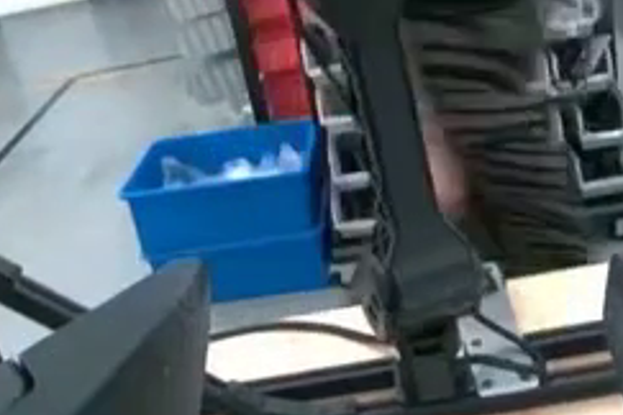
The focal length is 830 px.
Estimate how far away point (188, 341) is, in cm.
9.3
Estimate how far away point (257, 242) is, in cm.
234.5
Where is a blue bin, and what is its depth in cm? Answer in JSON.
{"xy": [208, 216], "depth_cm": 233.3}
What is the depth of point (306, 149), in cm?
242.1
